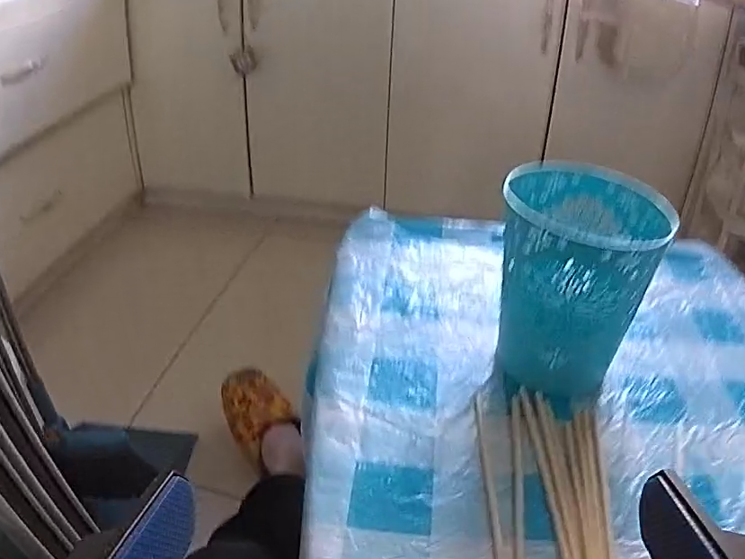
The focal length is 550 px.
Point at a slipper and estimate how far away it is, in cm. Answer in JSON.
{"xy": [255, 403], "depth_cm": 85.5}
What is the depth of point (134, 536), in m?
0.084
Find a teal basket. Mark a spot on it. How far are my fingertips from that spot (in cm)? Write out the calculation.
Where the fingertips would meet: pixel (412, 464), depth ≈ 13.1 cm
Teal basket: pixel (585, 240), depth ≈ 34.6 cm
Forward = object depth - fingertip depth = 34.6 - 13.1 = 21.5 cm
Right of the fingertips ≈ 11.2 cm
Down from the fingertips ≈ -8.7 cm
Total distance = sqrt(forward^2 + right^2 + down^2) = sqrt(21.5^2 + 11.2^2 + (-8.7)^2) = 25.8 cm
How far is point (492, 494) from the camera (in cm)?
37.0
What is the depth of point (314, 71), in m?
1.190
